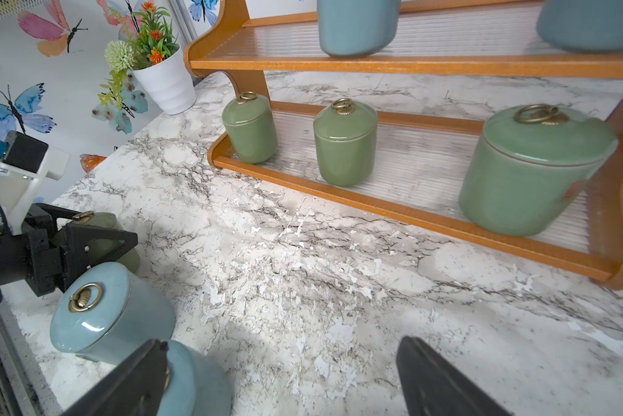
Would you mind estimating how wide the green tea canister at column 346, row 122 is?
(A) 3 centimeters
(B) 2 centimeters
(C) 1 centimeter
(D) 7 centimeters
D
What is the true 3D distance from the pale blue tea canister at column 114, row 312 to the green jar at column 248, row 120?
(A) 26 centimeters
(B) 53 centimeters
A
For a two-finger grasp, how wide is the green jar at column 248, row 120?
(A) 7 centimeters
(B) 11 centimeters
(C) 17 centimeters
A
